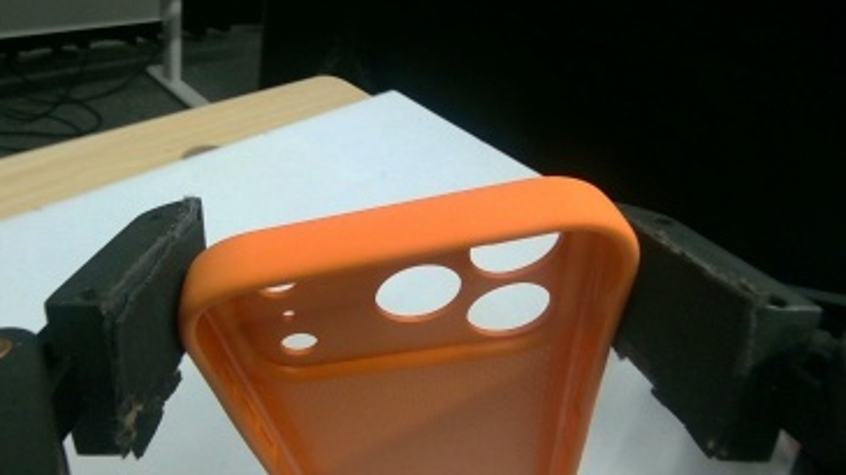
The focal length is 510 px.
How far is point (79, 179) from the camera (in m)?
0.402
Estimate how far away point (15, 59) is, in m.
1.743
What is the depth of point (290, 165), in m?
0.436
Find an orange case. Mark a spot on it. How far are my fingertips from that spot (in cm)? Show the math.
Where the fingertips would meet: pixel (397, 230), depth ≈ 11.4 cm
Orange case: pixel (420, 392), depth ≈ 10.1 cm
Forward = object depth − fingertip depth = 10.1 − 11.4 = -1.3 cm
Right of the fingertips ≈ 0.4 cm
Down from the fingertips ≈ 3.2 cm
Total distance = √(forward² + right² + down²) = √((-1.3)² + 0.4² + 3.2²) = 3.5 cm
